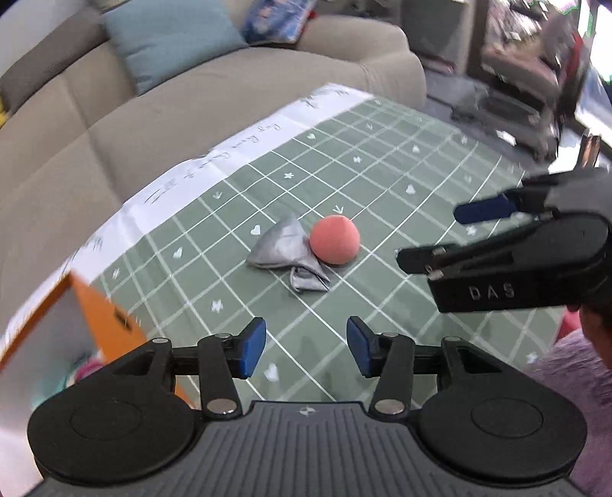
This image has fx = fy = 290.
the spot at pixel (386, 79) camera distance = 70.1 cm
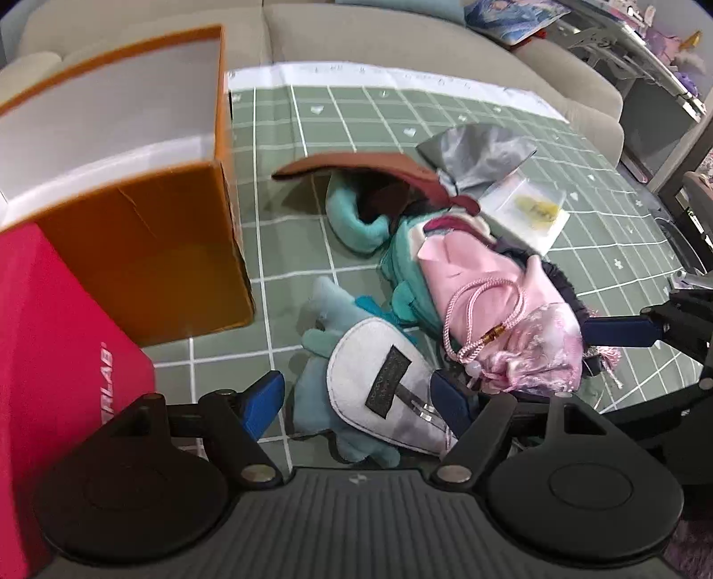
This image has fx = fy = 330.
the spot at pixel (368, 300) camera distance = 20.2 cm
